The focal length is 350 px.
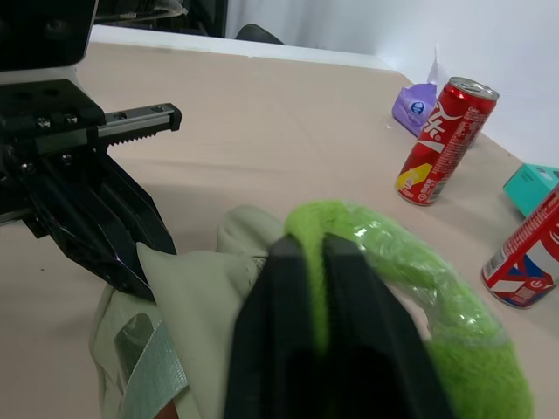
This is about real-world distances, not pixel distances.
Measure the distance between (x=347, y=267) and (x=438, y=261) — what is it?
39mm

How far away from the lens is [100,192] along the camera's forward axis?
14.3cm

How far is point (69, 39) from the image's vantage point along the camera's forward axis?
125 mm

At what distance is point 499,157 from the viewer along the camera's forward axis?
57.4cm

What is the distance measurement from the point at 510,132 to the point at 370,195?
1.129 feet

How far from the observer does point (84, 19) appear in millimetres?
120

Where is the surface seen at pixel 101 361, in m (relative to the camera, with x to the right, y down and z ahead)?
(-0.072, 0.063, 0.142)

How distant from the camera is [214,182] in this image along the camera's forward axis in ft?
1.224

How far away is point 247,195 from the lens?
0.370 m

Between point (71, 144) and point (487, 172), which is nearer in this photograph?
point (71, 144)

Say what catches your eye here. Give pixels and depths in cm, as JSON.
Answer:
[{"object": "green plush keychain", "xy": [418, 297], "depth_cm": 9.2}]

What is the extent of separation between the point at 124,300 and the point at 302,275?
81mm

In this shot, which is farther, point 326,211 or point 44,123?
point 44,123

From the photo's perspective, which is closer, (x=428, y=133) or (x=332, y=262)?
(x=332, y=262)

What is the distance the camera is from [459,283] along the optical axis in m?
0.095

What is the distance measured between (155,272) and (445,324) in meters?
0.082

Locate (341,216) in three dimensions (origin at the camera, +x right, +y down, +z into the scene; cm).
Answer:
(1.9, 0.2, 10.1)

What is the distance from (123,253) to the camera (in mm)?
126
